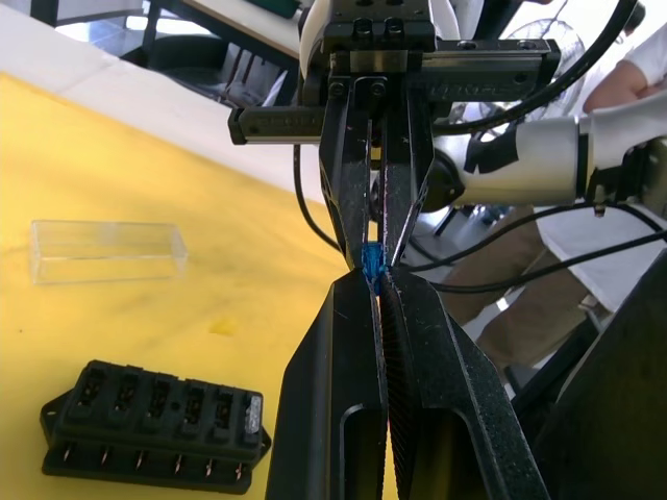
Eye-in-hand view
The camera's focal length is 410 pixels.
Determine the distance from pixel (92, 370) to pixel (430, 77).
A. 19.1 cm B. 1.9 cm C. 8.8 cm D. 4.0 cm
A

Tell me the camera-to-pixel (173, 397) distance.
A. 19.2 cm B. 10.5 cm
A

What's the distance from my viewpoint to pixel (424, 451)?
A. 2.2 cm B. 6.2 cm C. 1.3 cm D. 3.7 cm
B

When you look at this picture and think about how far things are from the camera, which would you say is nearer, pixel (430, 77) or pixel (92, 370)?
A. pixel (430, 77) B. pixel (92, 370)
A

